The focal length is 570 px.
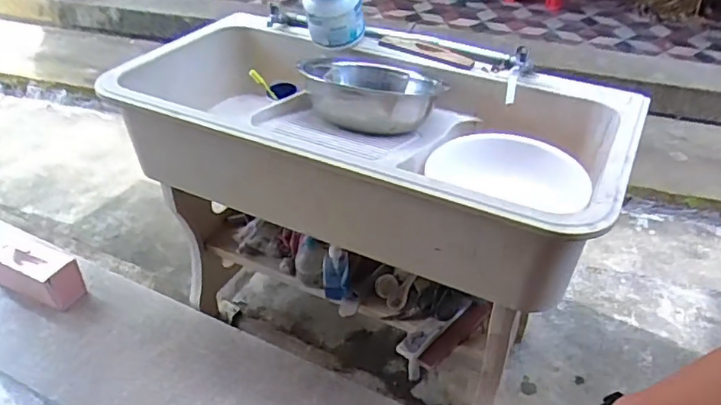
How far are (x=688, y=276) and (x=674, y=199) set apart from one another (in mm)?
509

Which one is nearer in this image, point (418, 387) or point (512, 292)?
point (512, 292)

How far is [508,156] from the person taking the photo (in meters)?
1.320

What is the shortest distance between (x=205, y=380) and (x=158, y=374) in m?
0.132

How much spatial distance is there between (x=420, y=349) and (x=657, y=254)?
4.474 ft

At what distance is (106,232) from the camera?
238.9cm

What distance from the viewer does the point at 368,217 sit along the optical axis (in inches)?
43.59

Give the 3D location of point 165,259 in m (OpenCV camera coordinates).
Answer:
(-0.765, 0.225, 2.223)

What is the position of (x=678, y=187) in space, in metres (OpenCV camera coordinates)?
(1.426, -0.069, 2.518)

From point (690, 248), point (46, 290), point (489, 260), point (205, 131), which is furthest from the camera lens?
point (690, 248)

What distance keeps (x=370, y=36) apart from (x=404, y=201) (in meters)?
0.591

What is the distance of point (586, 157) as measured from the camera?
4.272ft

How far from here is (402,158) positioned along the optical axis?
45.12 inches

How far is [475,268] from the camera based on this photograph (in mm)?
1053

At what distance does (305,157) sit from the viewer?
1.063 metres

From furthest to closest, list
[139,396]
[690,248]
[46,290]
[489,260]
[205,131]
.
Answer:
[690,248]
[46,290]
[139,396]
[205,131]
[489,260]

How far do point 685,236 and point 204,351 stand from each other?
1892 millimetres

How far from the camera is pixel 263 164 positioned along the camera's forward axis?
1.144m

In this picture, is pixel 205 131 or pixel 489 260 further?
pixel 205 131

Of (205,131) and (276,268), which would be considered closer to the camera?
(205,131)

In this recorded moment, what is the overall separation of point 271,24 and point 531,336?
3.898 ft

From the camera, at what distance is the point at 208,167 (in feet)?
4.118

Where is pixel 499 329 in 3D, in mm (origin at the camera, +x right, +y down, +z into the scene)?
(284, 261, 1149)
